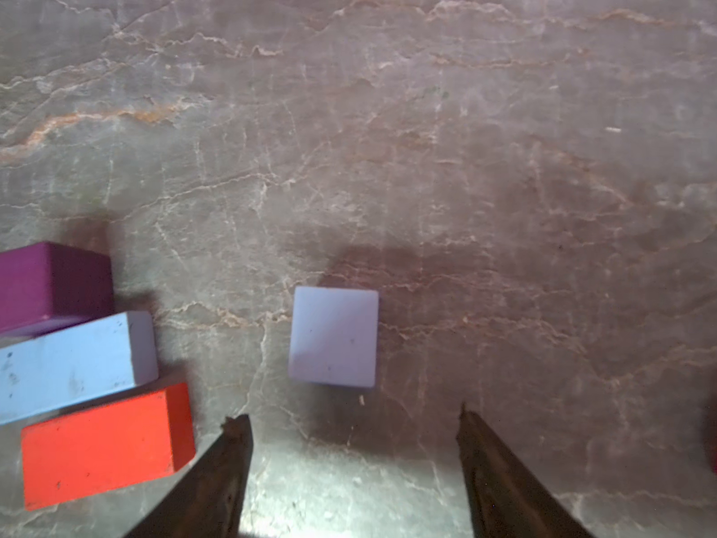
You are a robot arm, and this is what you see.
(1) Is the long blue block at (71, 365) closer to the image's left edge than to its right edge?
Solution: yes
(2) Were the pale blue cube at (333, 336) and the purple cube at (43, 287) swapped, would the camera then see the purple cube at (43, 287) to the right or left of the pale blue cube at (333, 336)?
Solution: right
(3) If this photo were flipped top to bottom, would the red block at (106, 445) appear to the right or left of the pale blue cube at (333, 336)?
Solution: left
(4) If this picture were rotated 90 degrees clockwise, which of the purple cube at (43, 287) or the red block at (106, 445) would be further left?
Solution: the red block
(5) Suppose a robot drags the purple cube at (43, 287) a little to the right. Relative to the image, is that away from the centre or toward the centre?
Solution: toward the centre
